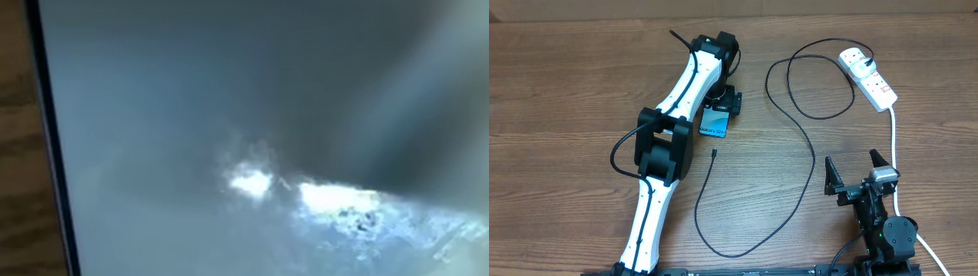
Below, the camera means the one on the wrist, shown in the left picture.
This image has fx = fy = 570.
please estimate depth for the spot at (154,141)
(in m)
Approx. 0.072 m.

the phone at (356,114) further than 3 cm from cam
Yes.

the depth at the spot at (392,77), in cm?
Approx. 6.5 cm.

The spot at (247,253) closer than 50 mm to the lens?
No.

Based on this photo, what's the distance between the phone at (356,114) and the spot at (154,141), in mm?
Approx. 25 mm.

